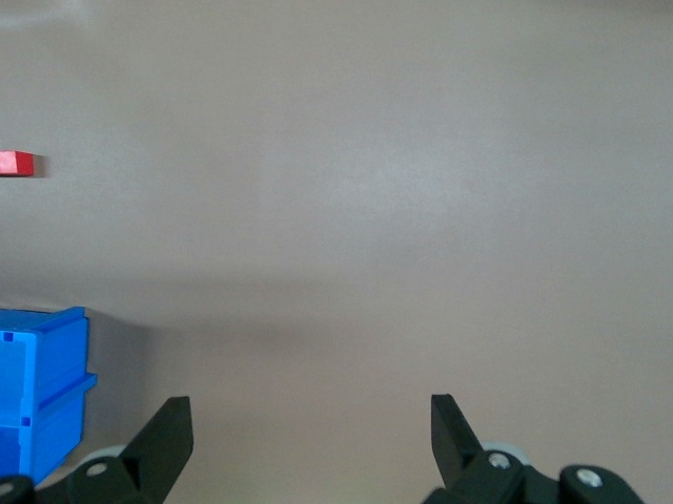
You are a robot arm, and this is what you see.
[INFO] distant one of the surface at (371, 275), the surface at (115, 487): the surface at (371, 275)
[INFO] sensor-to-red cube @ (16, 164) distance: 63.5 centimeters
[INFO] estimated depth of the surface at (344, 101): 65.7 centimeters
[INFO] the surface at (119, 411) camera distance: 70.8 centimeters
